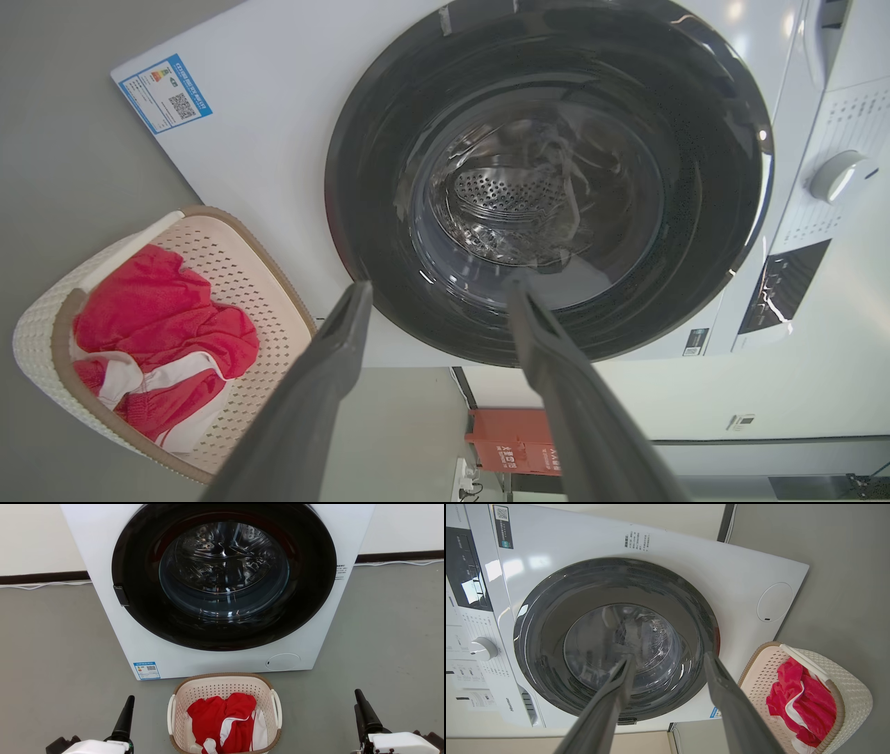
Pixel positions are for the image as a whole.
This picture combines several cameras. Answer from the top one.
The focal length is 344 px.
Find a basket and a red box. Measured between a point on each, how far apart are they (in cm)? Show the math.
Basket: pixel (230, 273), depth ≈ 49.2 cm
Red box: pixel (513, 447), depth ≈ 188.2 cm
Gap in the image plane ≈ 121.4 cm
Depth gap = 188.2 − 49.2 = 139.0 cm
Total distance = √(gap in the image plane² + depth gap²) = √(121.4² + 139.0²) = 184.6 cm
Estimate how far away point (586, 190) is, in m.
0.45
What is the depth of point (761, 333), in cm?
54.7
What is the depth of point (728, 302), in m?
0.51
